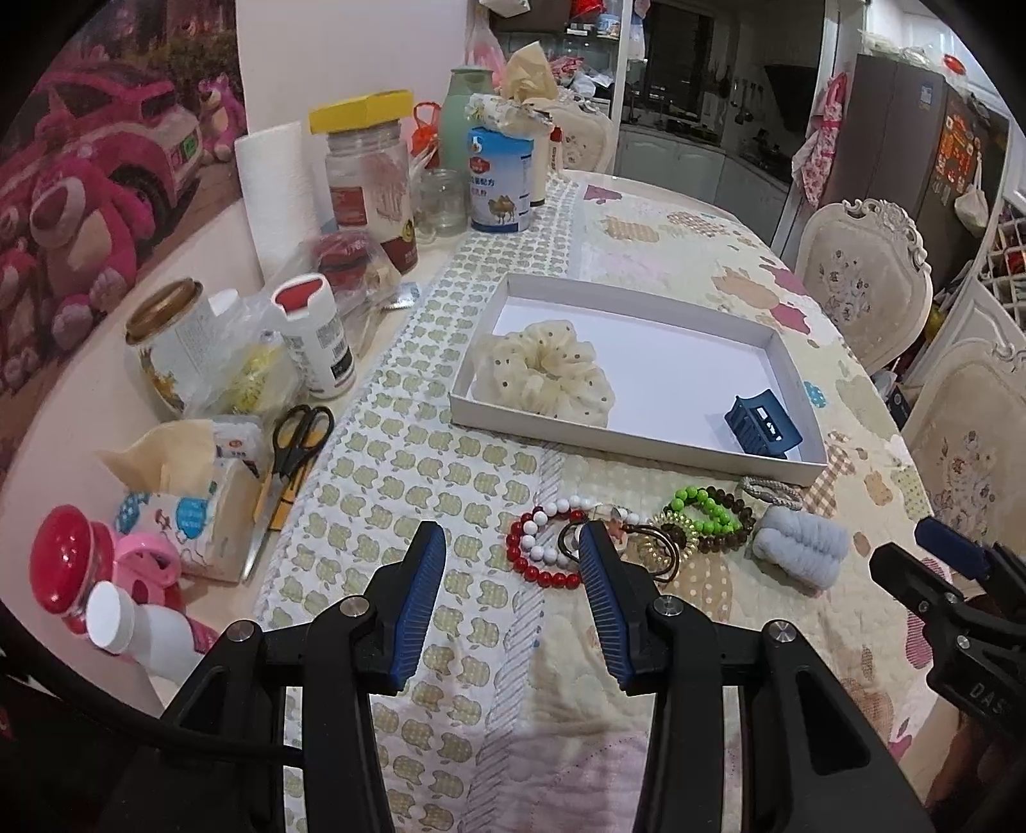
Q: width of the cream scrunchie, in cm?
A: 11.0 cm
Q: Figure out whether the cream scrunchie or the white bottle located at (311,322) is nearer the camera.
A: The white bottle
